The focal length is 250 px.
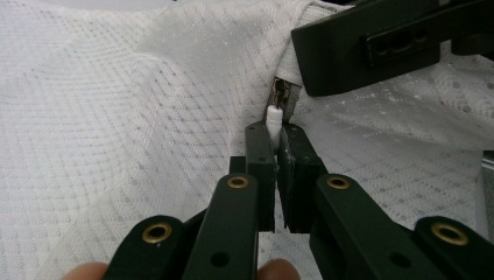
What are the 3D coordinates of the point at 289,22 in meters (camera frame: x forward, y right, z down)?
(0.096, 0.016, -0.045)

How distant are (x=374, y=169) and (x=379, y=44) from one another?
0.05 meters

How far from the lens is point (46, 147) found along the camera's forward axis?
145 millimetres

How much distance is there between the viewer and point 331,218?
6.2 centimetres

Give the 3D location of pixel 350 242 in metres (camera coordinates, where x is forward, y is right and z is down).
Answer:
(0.053, 0.022, 0.021)

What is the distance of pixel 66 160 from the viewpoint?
0.14 m

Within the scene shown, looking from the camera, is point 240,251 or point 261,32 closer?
point 240,251

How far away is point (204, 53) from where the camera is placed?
5.25 inches

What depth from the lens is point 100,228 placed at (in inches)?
4.56

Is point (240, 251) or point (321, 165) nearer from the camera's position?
point (240, 251)

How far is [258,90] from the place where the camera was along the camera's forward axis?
0.11m

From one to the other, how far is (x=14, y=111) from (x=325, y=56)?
19.2 cm

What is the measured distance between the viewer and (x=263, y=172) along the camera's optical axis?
0.08m

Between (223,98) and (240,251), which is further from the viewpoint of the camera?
(223,98)

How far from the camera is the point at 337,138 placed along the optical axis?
0.11 m

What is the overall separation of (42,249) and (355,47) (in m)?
0.16

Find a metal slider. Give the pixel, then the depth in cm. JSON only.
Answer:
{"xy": [282, 92], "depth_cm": 10.2}

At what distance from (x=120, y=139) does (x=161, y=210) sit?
5.4cm
